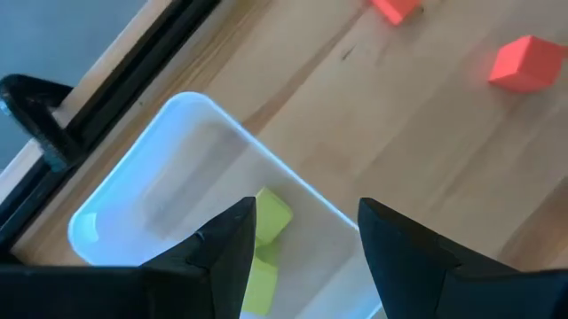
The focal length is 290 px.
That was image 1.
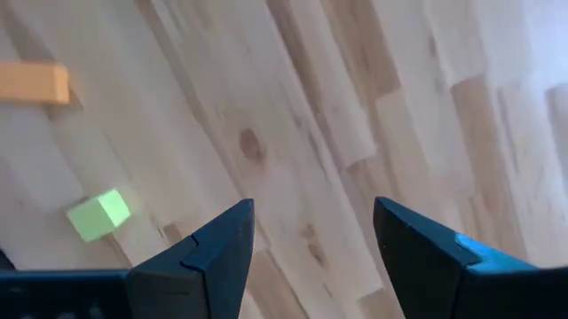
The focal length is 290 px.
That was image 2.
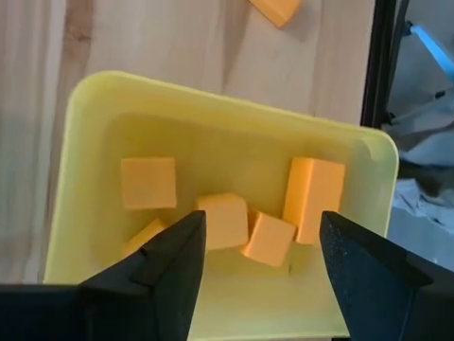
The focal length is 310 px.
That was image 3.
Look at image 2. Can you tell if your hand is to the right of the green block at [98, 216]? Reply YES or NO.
YES
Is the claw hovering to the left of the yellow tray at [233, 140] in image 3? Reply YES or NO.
NO
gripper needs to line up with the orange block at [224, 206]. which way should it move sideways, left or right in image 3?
left
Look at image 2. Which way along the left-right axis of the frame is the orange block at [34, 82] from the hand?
left
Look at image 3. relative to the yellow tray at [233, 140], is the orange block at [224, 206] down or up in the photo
down
